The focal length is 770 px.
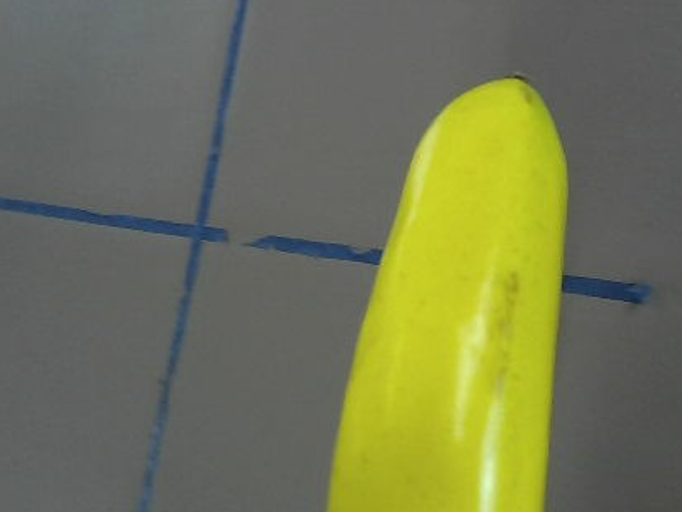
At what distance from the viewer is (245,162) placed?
55.1 cm

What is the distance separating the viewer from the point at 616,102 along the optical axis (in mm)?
430

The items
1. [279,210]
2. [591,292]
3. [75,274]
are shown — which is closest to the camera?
[591,292]

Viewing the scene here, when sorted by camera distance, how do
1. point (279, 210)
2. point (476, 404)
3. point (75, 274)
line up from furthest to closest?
point (75, 274) → point (279, 210) → point (476, 404)

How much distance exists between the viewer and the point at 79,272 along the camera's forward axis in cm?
61.3

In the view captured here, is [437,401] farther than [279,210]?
No

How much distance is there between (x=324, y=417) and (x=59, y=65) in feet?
1.306

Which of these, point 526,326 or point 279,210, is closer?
point 526,326

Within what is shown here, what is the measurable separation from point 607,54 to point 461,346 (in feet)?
1.172

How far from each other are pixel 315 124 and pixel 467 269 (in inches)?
15.80

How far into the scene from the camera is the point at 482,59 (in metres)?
0.475

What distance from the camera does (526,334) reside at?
0.450 feet

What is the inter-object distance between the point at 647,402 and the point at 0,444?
49.2 centimetres

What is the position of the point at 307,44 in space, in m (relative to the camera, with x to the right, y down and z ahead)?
(-0.023, -0.149, 0.543)

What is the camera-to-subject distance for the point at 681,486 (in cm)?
38.2

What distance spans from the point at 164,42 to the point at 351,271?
258 millimetres

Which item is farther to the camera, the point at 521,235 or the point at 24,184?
the point at 24,184

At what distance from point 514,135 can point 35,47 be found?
0.633 metres

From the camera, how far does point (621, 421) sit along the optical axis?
401 mm

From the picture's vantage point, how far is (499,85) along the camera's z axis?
0.171 metres

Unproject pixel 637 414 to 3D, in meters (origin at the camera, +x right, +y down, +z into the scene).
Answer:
(0.154, 0.082, 0.398)

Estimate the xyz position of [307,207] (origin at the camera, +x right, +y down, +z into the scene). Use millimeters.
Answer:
(-22, -33, 519)

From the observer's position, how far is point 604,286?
0.417 metres
